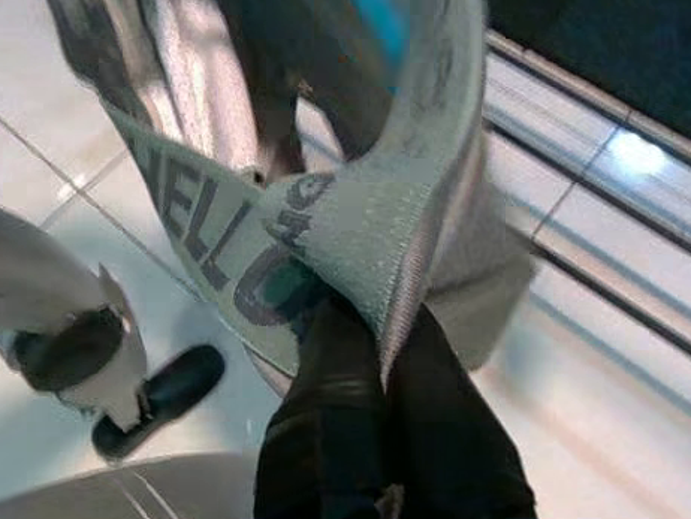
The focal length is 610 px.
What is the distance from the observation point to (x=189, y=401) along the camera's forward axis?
0.710 metres

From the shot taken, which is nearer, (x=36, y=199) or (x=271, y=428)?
(x=271, y=428)

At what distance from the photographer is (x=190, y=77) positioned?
0.550ft

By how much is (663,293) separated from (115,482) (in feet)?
2.227

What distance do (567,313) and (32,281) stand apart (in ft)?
1.953

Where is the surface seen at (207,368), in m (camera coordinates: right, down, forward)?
(-0.168, 0.133, 0.725)

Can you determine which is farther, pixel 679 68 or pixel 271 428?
pixel 679 68

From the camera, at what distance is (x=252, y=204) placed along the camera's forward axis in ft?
0.386

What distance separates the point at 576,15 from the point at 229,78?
87.3 centimetres

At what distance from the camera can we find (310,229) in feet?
0.279

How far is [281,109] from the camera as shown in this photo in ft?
0.564

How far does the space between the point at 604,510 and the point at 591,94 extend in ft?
1.782

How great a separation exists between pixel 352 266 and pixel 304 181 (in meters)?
0.024

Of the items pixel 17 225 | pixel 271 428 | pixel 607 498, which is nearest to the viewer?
pixel 271 428

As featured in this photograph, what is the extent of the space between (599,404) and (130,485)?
0.574 metres

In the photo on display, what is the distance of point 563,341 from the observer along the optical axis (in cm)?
73.1

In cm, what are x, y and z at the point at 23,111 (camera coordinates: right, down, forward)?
(-50.6, -23.2, 91.1)

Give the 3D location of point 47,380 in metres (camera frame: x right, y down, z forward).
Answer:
(-0.236, 0.096, 0.465)

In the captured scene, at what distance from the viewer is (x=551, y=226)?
2.590ft

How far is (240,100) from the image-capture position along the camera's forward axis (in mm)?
170

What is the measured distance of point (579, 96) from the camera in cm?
86.2

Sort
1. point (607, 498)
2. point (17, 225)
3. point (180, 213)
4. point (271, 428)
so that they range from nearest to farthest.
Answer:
1. point (271, 428)
2. point (180, 213)
3. point (17, 225)
4. point (607, 498)

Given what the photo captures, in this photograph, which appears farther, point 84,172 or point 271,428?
point 84,172
